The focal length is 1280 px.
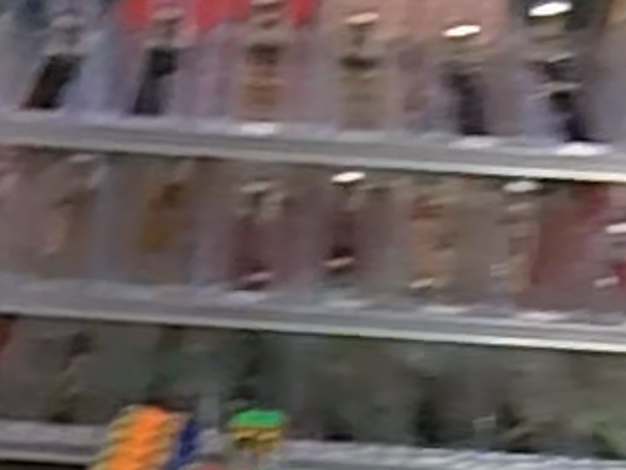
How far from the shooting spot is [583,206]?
901 millimetres

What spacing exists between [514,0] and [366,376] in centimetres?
29.5

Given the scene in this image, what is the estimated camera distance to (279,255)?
87.2cm

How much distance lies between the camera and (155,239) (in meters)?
0.912

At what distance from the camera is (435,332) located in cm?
79.9

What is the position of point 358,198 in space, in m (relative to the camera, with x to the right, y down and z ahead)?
(0.032, -0.026, 0.898)

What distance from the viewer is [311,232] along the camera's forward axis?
0.870 metres

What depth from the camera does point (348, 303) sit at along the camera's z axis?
0.801 m

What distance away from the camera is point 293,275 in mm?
875

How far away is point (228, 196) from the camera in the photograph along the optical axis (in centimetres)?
91.0

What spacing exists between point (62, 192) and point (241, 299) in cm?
17.8

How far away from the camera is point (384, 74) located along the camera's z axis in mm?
836

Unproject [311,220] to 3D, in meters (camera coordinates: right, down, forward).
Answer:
(-0.001, -0.010, 0.869)

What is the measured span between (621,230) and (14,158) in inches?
16.22

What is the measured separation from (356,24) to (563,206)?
8.10 inches

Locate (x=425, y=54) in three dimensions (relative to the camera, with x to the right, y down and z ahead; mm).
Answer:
(73, -118, 835)
